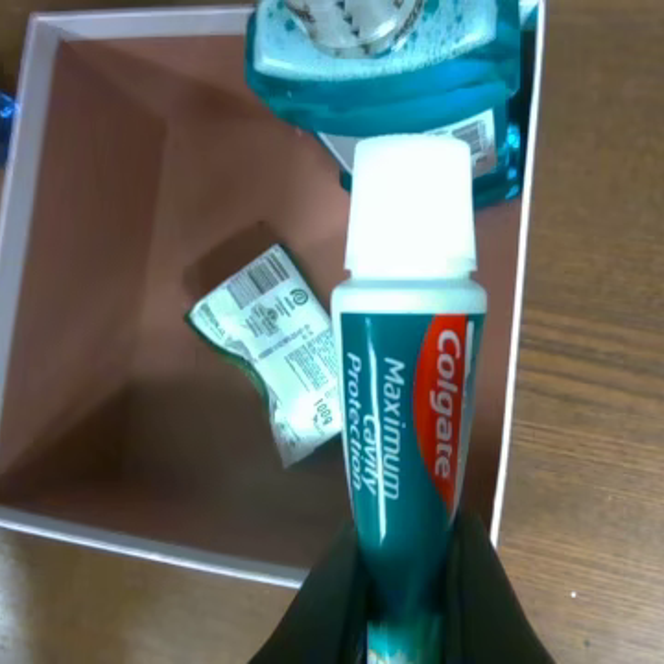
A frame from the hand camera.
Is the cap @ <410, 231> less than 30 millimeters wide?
Yes
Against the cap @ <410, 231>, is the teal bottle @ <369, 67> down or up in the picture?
Up
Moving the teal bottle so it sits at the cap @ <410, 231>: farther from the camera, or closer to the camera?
Closer
